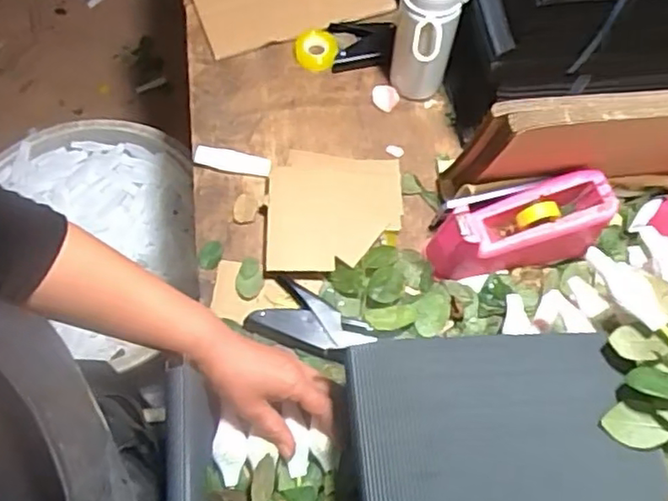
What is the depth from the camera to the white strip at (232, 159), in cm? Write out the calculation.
Edges: (193, 154), (271, 170)
Real size across the view ≈ 10.2 cm
Apparent size = sqrt((271 - 193)^2 + (170 - 154)^2) = 80 px
Focal length ≈ 630 px
Depth = focal length * real size / apparent size = 630 * 10.2 / 80 = 80.3 cm
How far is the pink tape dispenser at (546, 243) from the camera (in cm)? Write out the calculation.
Edges: (426, 258), (618, 200)
Real size across the view ≈ 23.3 cm
Apparent size = sqrt((618 - 426)^2 + (258 - 200)^2) = 201 px
Depth = focal length * real size / apparent size = 630 * 23.3 / 201 = 73.0 cm
